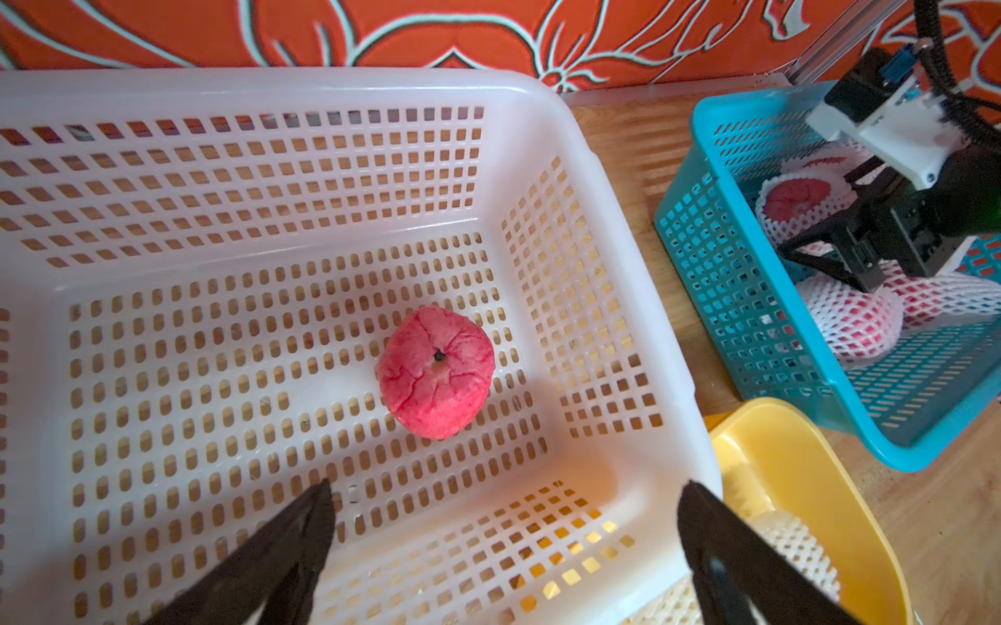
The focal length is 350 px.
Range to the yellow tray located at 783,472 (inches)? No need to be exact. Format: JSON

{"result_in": 11}

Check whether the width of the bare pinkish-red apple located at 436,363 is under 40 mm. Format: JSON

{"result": false}

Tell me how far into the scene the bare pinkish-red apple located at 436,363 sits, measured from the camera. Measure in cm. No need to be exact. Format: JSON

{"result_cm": 18}

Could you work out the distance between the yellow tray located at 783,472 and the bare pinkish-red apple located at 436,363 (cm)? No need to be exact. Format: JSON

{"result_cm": 28}

